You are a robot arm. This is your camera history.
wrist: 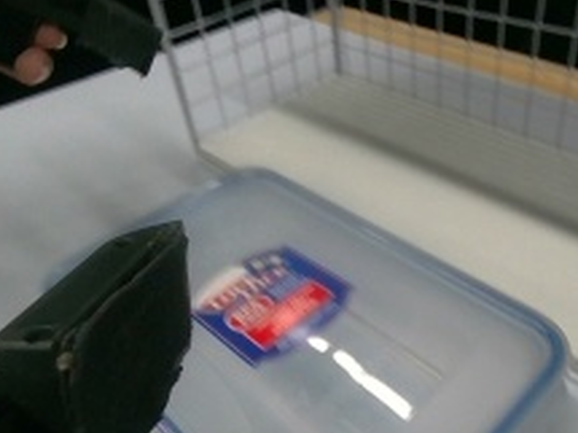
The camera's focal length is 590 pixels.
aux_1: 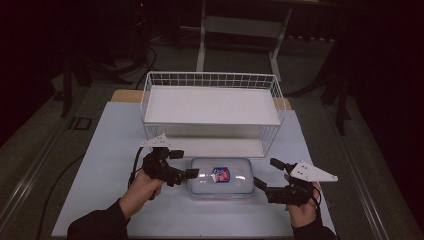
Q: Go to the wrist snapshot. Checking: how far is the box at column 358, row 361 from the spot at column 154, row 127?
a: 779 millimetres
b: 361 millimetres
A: b
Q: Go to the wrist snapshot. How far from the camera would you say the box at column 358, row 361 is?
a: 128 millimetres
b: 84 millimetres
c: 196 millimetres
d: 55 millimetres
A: c
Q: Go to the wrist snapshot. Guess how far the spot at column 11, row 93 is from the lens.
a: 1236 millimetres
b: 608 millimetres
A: b
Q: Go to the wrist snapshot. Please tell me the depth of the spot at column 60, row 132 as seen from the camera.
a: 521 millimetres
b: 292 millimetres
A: a
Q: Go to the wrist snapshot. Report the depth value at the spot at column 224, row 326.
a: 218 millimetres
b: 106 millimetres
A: a
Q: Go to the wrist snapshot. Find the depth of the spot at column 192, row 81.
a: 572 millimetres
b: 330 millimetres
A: a
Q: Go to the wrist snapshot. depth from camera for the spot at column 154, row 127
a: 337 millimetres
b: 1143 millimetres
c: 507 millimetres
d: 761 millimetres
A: c
